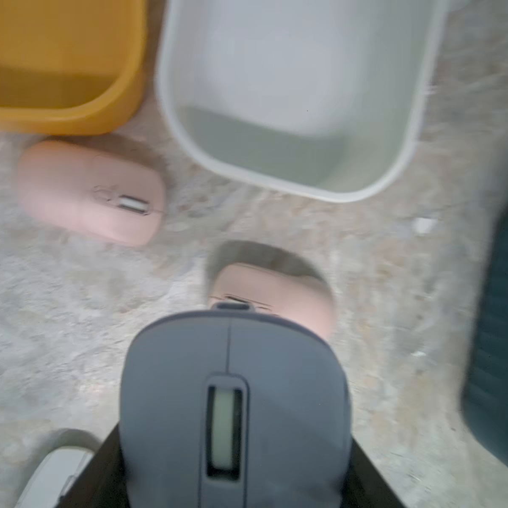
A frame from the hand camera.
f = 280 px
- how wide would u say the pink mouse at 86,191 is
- 5.3 cm
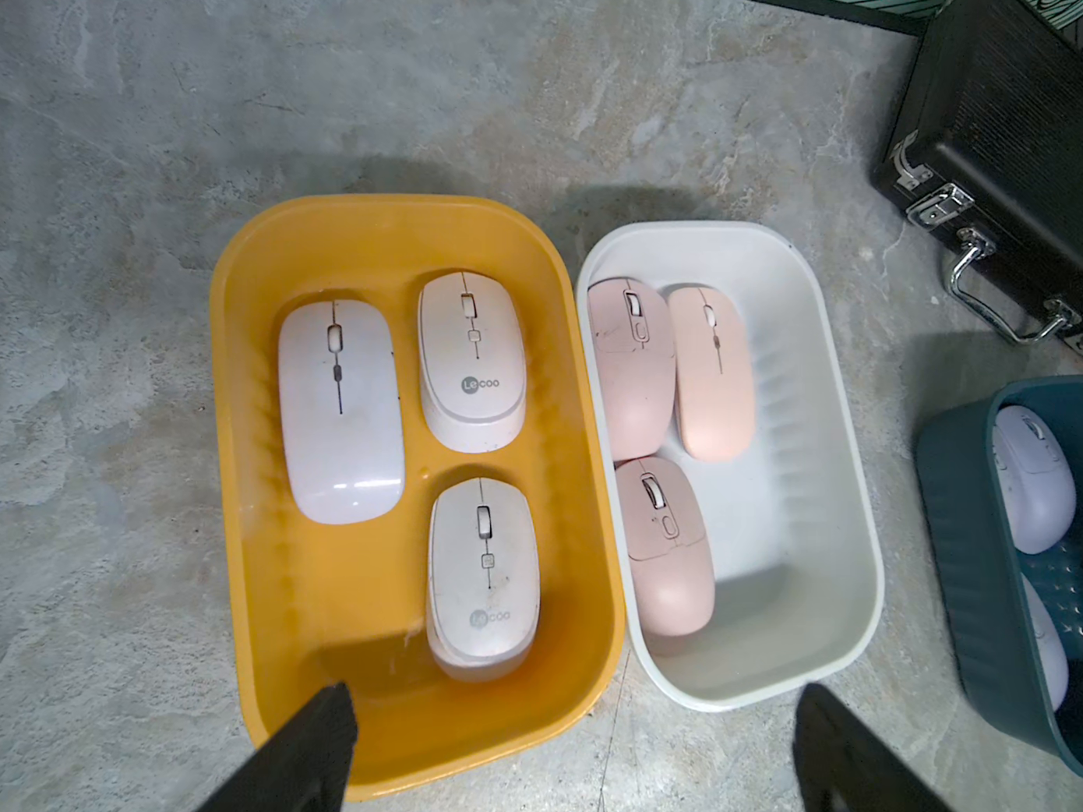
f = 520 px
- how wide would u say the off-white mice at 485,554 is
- 5.8 cm
